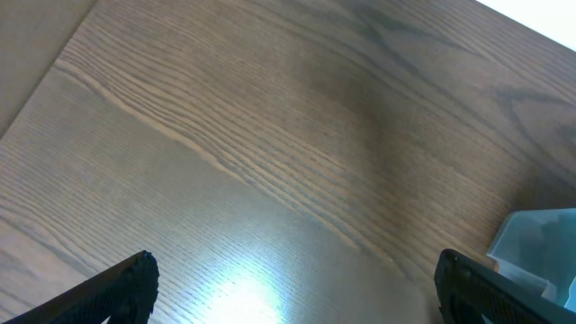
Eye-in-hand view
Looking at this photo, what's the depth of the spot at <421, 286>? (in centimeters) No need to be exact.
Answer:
I'd estimate 34 cm.
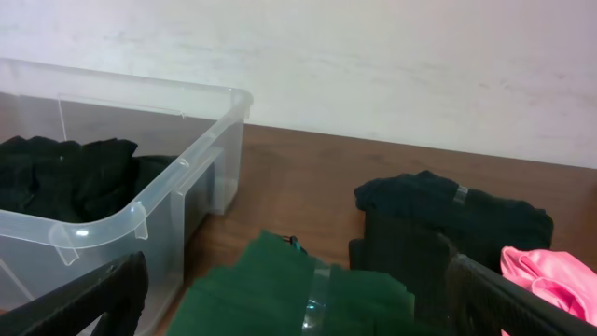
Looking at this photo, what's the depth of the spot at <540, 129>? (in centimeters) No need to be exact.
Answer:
I'd estimate 57 cm.
